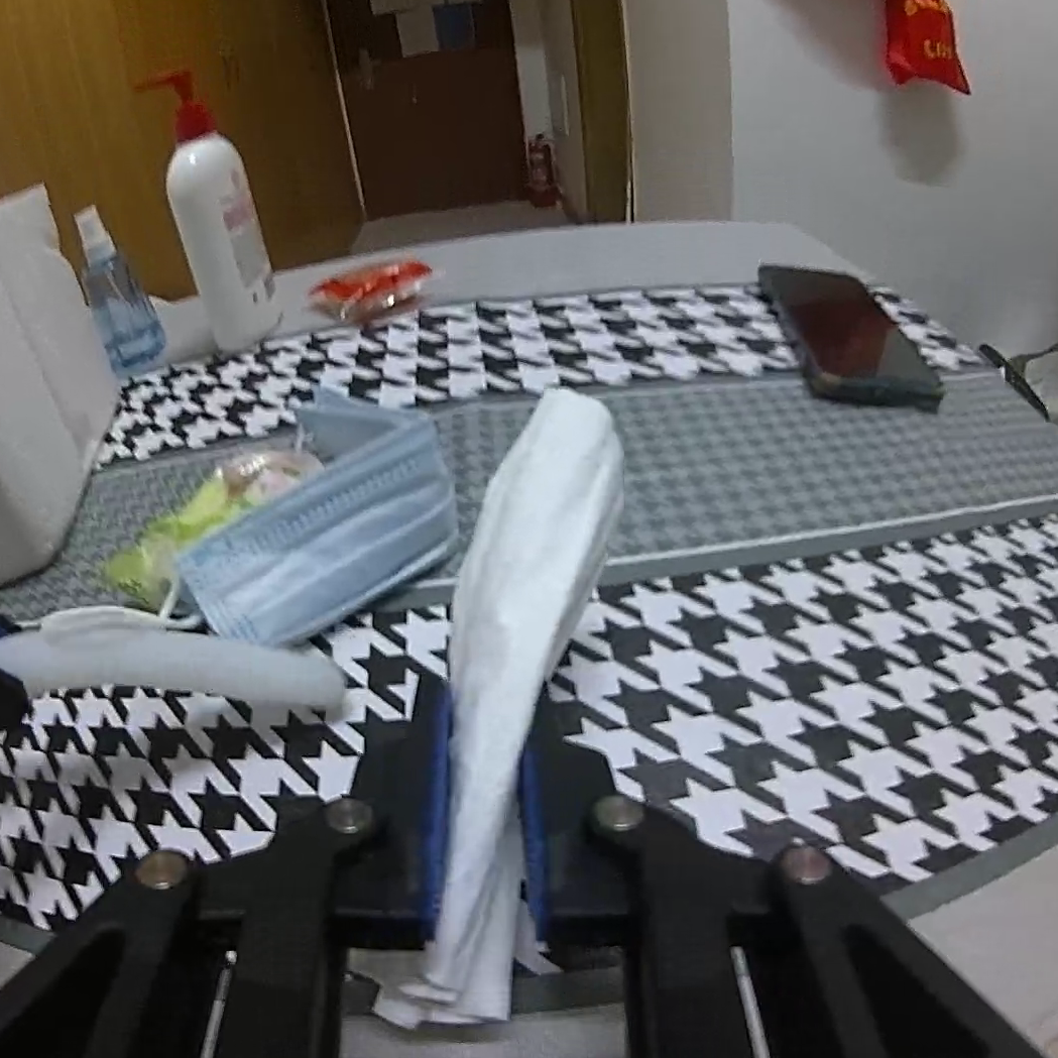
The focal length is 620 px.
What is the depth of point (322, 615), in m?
0.190
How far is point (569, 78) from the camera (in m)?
2.319
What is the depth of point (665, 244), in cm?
44.0
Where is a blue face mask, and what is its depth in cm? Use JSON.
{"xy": [319, 553], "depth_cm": 18.5}
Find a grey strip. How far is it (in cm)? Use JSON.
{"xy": [919, 899], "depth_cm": 10.6}
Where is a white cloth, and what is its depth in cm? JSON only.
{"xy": [549, 516], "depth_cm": 12.1}
